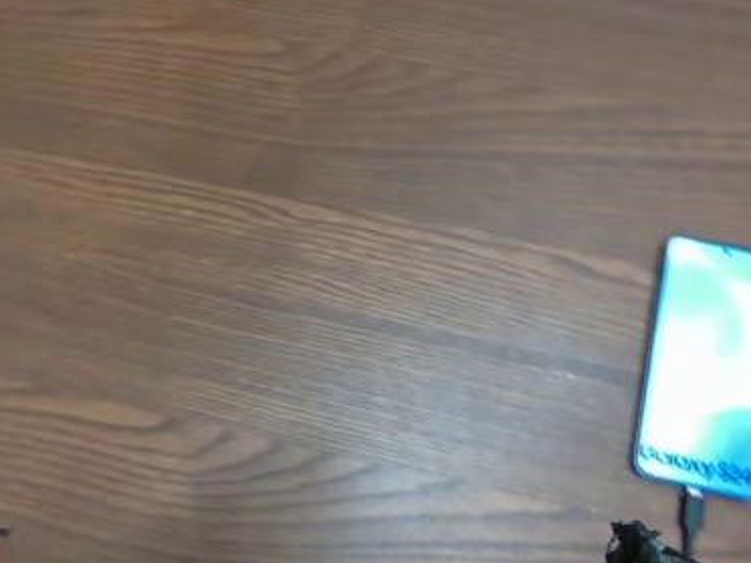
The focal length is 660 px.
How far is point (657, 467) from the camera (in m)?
0.39
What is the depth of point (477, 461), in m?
0.40
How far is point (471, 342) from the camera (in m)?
0.42
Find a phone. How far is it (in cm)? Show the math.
Position in the image: (707, 412)
Edge pixels: (698, 488), (727, 246)
Apparent size = √((727 − 698)² + (488 − 246)²) = 244 px
Actual size ≈ 15.8 cm
Depth = focal length × actual size / apparent size = 660 × 15.8 / 244 = 42.7 cm
